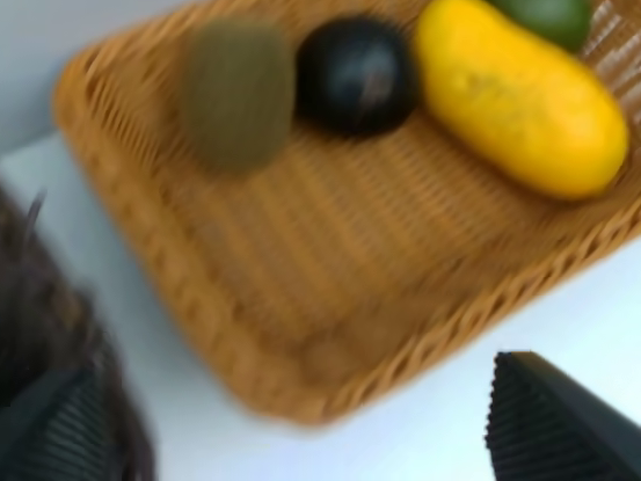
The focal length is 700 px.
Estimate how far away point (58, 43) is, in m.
0.335
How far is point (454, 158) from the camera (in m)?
0.378
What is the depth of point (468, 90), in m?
0.355
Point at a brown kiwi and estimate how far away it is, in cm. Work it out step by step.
Position in the image: (238, 87)
Edges: (233, 172), (240, 20)
Apparent size = sqrt((240 - 233)^2 + (172 - 20)^2) = 152 px
Real size ≈ 7.2 cm
Distance from the camera = focal length * real size / apparent size = 700 * 7.2 / 152 = 33.2 cm
